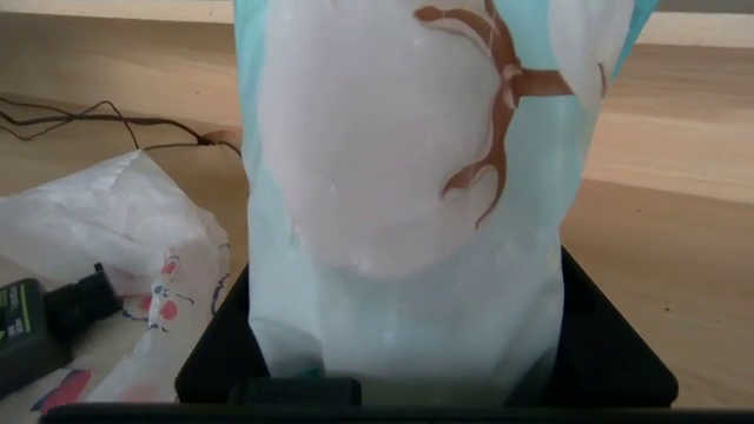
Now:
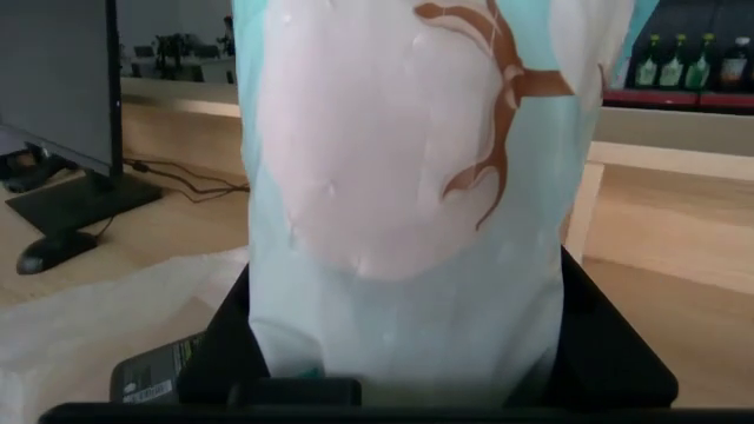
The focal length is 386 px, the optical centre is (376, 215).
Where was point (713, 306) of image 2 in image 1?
[594, 200]
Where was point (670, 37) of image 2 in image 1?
out of view
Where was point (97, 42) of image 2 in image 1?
out of view
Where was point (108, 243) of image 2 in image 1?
out of view
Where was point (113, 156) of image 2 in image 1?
out of view
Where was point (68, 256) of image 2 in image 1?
out of view
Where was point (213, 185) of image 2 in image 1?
[35, 116]
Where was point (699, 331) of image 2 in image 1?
[579, 226]
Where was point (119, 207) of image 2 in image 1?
out of view
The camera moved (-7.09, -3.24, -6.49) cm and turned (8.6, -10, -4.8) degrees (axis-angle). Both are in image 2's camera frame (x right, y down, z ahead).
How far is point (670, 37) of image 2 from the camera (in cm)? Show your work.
In image 1: out of view, so can't triangulate
Estimated depth ~ 135.0 cm
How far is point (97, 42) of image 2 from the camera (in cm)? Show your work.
In image 1: out of view, so can't triangulate
Estimated depth ~ 45.8 cm
